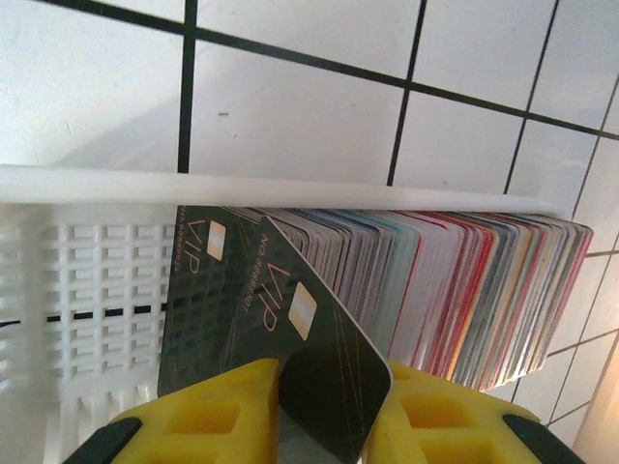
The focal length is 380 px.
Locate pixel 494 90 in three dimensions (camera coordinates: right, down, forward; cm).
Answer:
(10.2, -8.0, 20.8)

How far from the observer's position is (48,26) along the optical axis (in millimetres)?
106

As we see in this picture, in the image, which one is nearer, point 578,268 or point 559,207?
point 578,268

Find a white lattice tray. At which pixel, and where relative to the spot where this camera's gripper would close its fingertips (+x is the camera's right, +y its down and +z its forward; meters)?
[97,279], offset (-0.076, -0.019, 0.039)

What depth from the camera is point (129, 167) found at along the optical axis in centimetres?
12.7

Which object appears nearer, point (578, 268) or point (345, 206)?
point (345, 206)

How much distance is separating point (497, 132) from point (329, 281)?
0.550 feet

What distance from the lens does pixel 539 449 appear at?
53 millimetres

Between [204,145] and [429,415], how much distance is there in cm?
11.2

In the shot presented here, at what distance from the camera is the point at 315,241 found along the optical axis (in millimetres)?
103

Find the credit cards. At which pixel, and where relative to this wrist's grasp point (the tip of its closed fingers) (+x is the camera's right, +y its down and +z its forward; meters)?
(464, 290), offset (0.059, -0.013, 0.057)

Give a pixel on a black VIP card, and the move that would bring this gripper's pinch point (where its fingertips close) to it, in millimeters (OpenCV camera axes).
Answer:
(309, 338), offset (-2, -13, -13)

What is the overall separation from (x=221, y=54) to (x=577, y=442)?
24.71 inches

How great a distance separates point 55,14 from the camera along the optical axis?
0.106m

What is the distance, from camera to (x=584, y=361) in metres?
0.416

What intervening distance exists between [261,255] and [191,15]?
0.281 feet

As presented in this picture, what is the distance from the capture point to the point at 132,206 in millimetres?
131

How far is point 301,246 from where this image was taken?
0.328 feet

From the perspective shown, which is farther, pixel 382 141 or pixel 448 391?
pixel 382 141

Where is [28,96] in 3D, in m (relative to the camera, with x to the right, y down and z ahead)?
(-0.080, -0.040, 0.108)
